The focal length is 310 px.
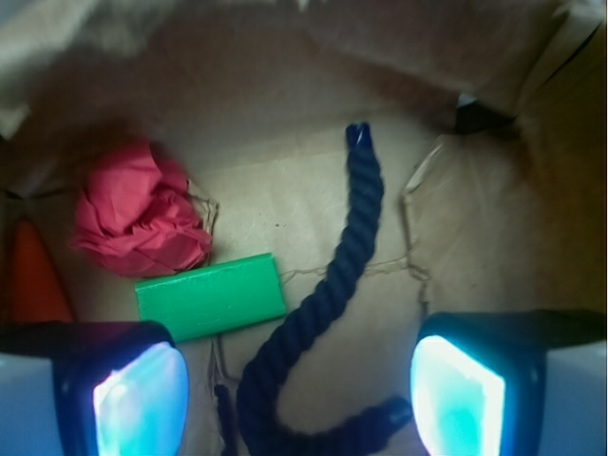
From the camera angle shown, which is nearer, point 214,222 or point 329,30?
point 329,30

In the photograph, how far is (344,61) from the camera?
0.465 feet

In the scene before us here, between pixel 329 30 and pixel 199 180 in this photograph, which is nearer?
pixel 329 30

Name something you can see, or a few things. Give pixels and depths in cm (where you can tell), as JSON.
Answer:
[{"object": "green block", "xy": [212, 295], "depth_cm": 13.7}, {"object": "blue rope", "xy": [327, 294]}, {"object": "red crumpled ball", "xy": [139, 215], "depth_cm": 11.6}]

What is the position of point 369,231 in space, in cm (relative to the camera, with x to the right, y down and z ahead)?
(4.0, -0.1, 15.7)

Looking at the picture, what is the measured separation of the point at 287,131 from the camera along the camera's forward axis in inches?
6.55

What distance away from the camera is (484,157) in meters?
0.167

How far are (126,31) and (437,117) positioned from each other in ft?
0.514

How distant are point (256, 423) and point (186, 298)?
0.065 m

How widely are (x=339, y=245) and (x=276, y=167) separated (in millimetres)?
53

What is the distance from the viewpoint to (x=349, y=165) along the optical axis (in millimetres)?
167

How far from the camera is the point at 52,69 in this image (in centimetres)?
7.2

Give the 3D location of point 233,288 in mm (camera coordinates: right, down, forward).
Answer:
(-25, 25, 139)

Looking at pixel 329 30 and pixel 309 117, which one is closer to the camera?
pixel 329 30

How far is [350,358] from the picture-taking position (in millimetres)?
156

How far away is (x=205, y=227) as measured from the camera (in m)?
0.157

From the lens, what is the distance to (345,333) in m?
0.157

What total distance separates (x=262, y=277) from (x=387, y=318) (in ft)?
0.226
